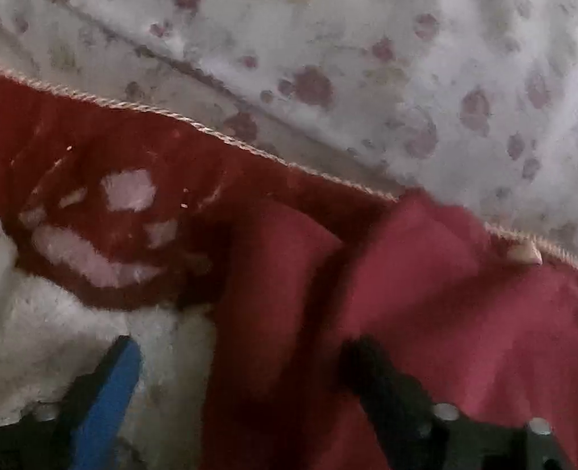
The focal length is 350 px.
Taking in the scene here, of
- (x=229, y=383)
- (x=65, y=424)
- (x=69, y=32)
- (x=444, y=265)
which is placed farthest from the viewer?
(x=69, y=32)

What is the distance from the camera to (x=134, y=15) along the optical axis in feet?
0.568

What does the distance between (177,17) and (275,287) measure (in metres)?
0.173

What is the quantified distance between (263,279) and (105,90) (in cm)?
18.4

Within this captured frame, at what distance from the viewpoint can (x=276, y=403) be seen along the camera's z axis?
0.098 metres

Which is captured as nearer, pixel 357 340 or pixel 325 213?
pixel 357 340

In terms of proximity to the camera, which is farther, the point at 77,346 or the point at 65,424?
the point at 77,346

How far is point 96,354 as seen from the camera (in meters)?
0.115

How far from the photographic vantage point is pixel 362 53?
0.189 m

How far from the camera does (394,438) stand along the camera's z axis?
0.074 m

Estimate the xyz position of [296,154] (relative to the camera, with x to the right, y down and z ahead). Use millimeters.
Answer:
(6, -54, 232)

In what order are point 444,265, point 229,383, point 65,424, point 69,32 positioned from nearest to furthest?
1. point 65,424
2. point 229,383
3. point 444,265
4. point 69,32

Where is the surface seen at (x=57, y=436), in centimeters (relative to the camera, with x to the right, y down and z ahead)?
(-5.0, 4.5, 5.5)

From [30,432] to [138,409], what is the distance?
59 millimetres

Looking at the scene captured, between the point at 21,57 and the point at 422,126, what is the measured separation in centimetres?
29.2

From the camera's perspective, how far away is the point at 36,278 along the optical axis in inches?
4.58

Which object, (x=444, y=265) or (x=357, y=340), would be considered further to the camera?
(x=444, y=265)

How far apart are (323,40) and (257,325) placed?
167 millimetres

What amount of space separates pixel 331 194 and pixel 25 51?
0.815ft

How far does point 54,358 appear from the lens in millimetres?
106

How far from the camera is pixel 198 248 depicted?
0.164 m

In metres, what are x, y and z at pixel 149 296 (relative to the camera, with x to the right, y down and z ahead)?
(-0.059, 0.026, 0.139)

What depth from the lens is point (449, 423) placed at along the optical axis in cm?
6.8
